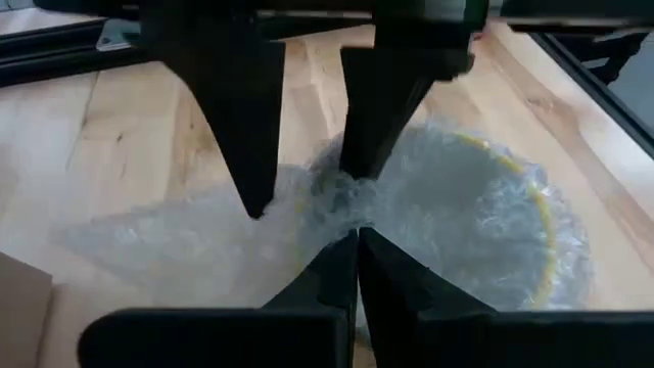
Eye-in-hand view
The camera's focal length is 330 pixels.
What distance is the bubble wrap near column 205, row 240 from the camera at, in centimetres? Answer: 23.0cm, roughly.
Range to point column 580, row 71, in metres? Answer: About 0.299m from the camera.
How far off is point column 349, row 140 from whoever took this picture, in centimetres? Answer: Around 12.0cm.
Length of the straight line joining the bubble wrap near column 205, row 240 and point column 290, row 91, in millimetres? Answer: 160mm
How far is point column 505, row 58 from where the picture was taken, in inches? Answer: 12.6in or so.
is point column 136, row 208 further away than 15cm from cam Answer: Yep.
